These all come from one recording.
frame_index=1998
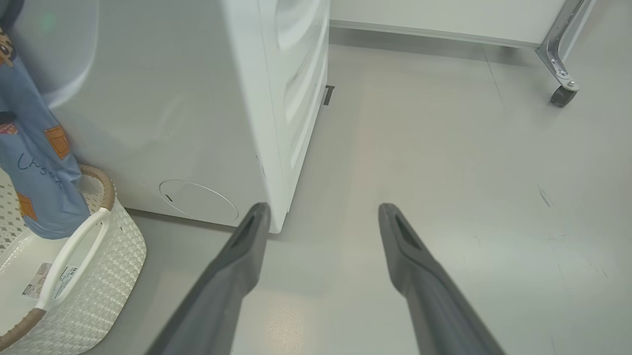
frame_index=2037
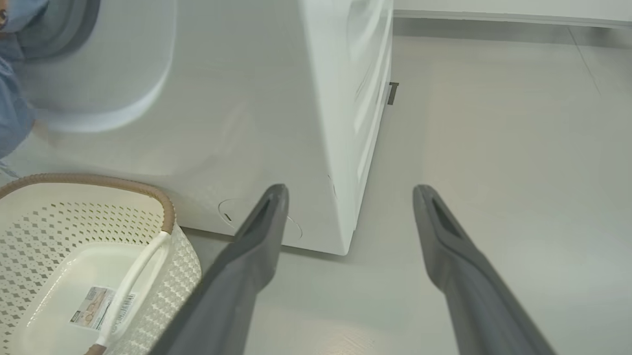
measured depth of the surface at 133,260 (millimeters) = 494
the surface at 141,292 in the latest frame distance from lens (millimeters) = 315
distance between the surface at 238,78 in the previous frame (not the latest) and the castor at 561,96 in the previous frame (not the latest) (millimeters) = 829
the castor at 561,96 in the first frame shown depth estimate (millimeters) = 693
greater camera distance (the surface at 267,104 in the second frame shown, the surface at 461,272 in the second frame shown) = surface at 267,104 in the second frame shown
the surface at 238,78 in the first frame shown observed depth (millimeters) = 226
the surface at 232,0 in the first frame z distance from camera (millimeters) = 192
